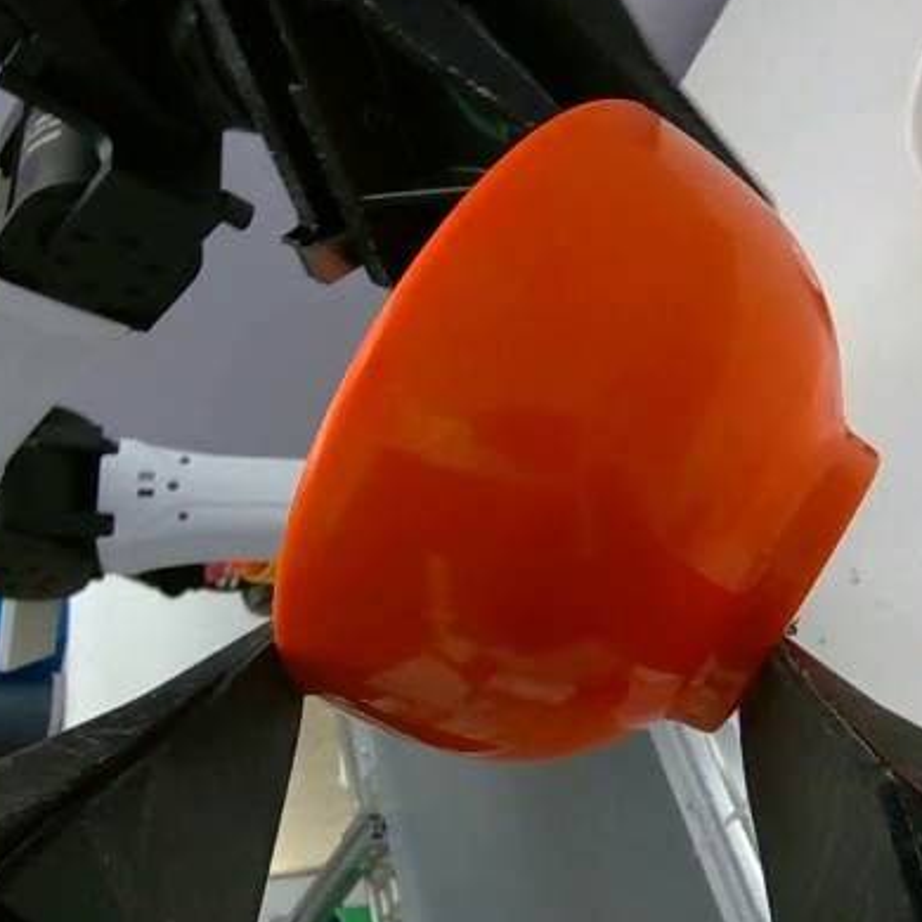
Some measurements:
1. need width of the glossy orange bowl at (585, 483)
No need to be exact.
3 inches.
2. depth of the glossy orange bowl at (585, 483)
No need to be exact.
4 inches.
